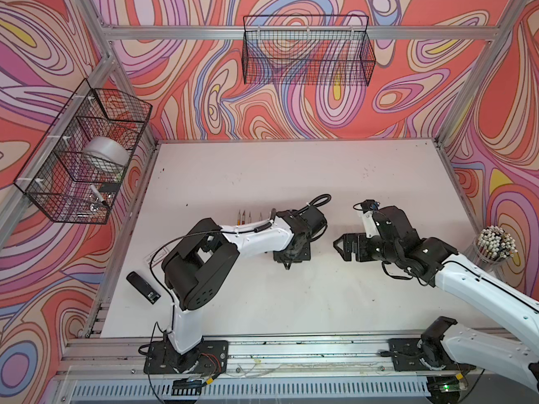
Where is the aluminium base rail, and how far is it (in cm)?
(260, 371), 73.9 cm
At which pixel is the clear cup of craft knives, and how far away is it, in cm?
(493, 244), 74.3 cm
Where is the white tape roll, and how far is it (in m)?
(107, 154), 0.739 m
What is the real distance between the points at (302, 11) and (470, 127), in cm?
71.5
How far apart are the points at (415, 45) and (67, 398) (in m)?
1.344
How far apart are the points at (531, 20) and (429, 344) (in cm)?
88.6
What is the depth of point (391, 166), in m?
1.141
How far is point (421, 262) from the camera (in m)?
0.566
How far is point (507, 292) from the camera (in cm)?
48.0
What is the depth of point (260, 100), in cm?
112.8
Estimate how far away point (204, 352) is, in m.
0.748
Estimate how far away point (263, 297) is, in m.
0.844
